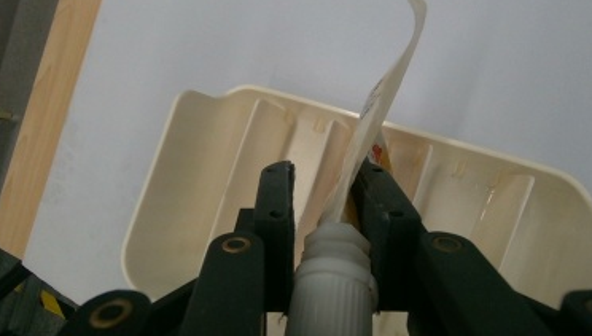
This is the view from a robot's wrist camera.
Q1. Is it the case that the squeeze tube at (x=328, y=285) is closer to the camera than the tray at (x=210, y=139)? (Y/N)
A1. Y

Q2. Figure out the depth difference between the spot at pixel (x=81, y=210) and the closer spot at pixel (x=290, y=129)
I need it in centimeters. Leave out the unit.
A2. 6.0

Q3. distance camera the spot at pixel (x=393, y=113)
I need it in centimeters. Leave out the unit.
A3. 25.2

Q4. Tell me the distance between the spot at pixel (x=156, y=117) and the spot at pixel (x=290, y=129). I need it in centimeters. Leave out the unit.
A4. 13.1

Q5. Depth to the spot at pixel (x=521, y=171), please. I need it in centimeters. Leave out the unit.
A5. 19.1

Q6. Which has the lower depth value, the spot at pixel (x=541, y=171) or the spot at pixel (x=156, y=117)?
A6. spot at pixel (x=541, y=171)

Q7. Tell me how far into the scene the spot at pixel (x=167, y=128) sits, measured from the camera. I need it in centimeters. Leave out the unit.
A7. 19.8

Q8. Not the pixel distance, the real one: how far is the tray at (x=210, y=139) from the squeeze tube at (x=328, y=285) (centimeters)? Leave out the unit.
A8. 17.7

